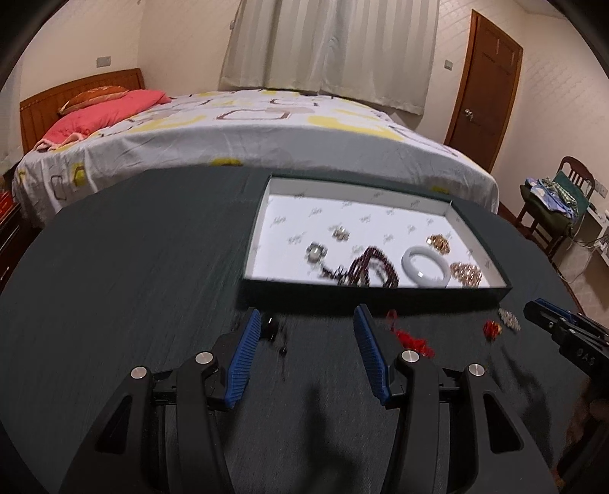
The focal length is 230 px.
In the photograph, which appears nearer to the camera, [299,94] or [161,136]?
[161,136]

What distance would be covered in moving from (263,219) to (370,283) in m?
0.162

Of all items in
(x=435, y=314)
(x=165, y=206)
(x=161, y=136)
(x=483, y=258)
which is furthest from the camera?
(x=161, y=136)

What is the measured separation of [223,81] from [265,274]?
191.8 cm

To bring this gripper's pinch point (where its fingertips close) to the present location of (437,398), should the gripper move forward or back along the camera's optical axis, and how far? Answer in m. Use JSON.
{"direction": "back", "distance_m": 0.077}

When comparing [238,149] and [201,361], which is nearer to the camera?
[201,361]

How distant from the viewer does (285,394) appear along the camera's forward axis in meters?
0.153

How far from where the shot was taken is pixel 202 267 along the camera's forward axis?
23.7cm

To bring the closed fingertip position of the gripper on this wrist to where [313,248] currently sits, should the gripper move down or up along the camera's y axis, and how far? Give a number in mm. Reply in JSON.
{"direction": "up", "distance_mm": 41}

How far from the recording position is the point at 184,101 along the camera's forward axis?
1056mm

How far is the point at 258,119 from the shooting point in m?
0.539

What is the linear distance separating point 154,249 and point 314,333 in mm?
219

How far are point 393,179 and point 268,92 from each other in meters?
1.361

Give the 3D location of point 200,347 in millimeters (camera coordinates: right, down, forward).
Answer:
(-89, 78, 170)

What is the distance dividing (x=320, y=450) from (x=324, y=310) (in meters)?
0.127

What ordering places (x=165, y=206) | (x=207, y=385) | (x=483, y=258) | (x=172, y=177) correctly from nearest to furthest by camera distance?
(x=207, y=385) < (x=483, y=258) < (x=165, y=206) < (x=172, y=177)

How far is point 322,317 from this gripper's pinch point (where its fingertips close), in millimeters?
83

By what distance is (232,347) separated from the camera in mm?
84

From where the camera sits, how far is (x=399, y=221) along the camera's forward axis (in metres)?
0.346

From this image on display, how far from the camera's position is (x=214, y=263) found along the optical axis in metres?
0.244

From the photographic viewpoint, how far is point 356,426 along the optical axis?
0.448 ft

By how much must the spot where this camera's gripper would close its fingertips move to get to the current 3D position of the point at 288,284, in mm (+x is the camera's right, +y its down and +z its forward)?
(-15, -10, 58)

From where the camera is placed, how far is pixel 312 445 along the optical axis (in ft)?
0.406

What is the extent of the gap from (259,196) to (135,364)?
1.009 feet

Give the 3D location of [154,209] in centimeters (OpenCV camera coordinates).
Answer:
(-24.9, -7.3, 31.7)

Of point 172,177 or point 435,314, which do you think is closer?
point 435,314

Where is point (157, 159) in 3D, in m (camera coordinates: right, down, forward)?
(-0.395, -0.250, 0.482)
